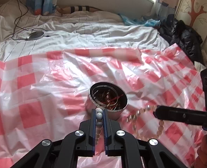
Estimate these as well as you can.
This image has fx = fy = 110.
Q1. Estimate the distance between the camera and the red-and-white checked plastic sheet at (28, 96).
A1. Around 20.7 cm.

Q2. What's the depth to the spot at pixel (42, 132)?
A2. Estimated at 18.5 cm.

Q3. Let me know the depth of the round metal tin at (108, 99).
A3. That's 26.8 cm.

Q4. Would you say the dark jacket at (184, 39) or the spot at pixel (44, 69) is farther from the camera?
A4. The dark jacket at (184, 39).

